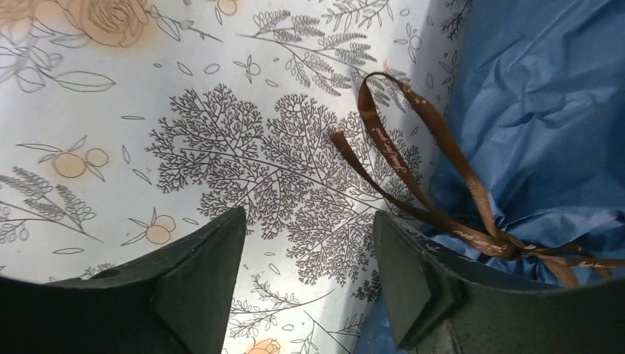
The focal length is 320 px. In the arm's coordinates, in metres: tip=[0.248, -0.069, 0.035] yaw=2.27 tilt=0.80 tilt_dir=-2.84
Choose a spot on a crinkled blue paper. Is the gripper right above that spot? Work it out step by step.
Crinkled blue paper: pixel (536, 114)
Going straight down, the gripper lands at: (291, 207)
Gap right in the image ≈ 0.104 m
Gap up in the image ≈ 0.049 m
Image right, in the arm's axes = (cos(yaw), sin(yaw)) = (cos(2.27), sin(2.27)) = (-0.644, 0.765)
Image up, in the arm's axes = (-sin(yaw), cos(yaw)) = (-0.765, -0.644)
Move = gap right × image right + gap up × image up = 0.104 × (-0.644, 0.765) + 0.049 × (-0.765, -0.644) = (-0.104, 0.048) m
Target = tip + move = (0.248, -0.069) + (-0.104, 0.048) = (0.144, -0.021) m
Distance to move = √((-0.104)² + 0.048²) = 0.115 m
Lined up (within 0.02 m)? 0.115 ≥ 0.02, so no
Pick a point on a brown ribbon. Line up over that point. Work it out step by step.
Brown ribbon: pixel (493, 243)
Going straight down, the gripper lands at: (291, 207)
Gap right in the image ≈ 0.088 m
Gap up in the image ≈ -0.014 m
Image right, in the arm's axes = (cos(yaw), sin(yaw)) = (cos(2.27), sin(2.27)) = (-0.644, 0.765)
Image up, in the arm's axes = (-sin(yaw), cos(yaw)) = (-0.765, -0.644)
Move = gap right × image right + gap up × image up = 0.088 × (-0.644, 0.765) + (-0.014) × (-0.765, -0.644) = (-0.046, 0.076) m
Target = tip + move = (0.248, -0.069) + (-0.046, 0.076) = (0.202, 0.007) m
Distance to move = √((-0.046)² + 0.076²) = 0.089 m
Lined up to begin with (within 0.02 m)? 0.089 ≥ 0.02, so no
